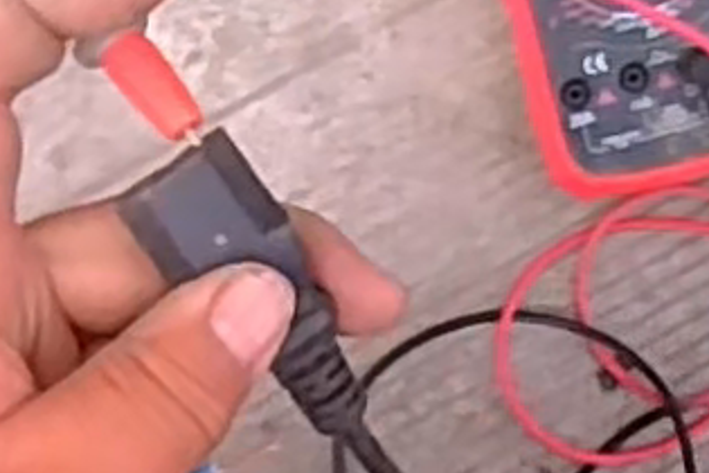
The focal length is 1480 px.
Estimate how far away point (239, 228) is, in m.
0.253
